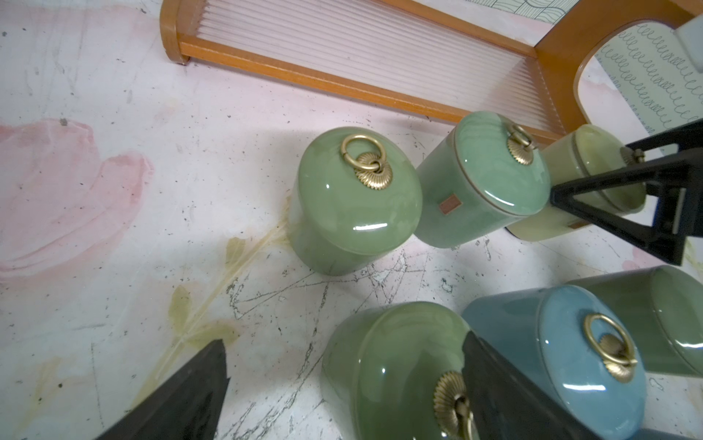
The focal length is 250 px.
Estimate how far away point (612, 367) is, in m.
0.127
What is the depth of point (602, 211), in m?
0.189
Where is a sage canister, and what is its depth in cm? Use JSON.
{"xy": [357, 194], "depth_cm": 12.5}
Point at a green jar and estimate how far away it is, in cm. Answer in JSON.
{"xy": [391, 350], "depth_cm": 10.6}
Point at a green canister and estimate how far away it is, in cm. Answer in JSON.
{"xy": [589, 151], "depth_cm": 19.9}
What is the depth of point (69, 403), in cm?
12.7
